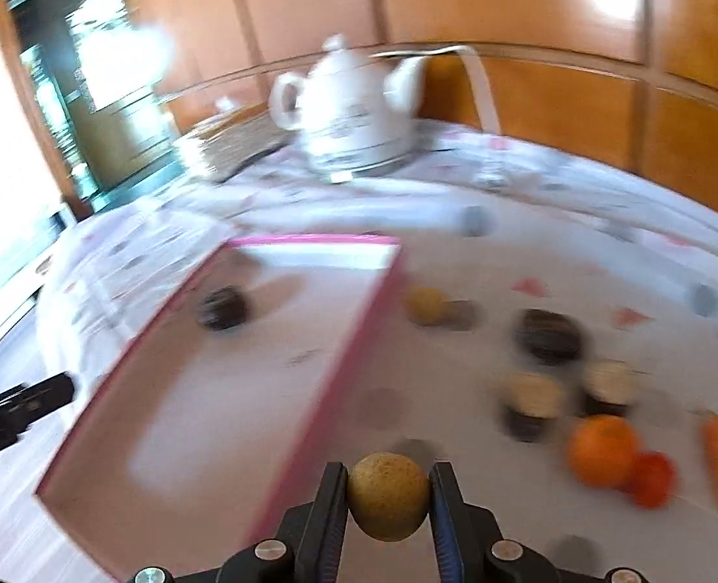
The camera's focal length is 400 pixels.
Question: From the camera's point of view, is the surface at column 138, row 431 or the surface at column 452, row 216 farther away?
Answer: the surface at column 452, row 216

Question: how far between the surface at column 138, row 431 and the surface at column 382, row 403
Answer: 18.6 cm

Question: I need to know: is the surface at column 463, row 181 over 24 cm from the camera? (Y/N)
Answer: Y

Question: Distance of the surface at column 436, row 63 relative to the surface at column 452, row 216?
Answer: 29.1 cm

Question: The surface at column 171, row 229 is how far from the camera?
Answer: 55.5 cm

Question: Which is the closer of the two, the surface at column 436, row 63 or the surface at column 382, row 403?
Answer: the surface at column 382, row 403

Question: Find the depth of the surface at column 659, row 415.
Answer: 19.0 cm

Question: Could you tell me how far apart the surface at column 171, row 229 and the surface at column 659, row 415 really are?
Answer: 61.8 cm

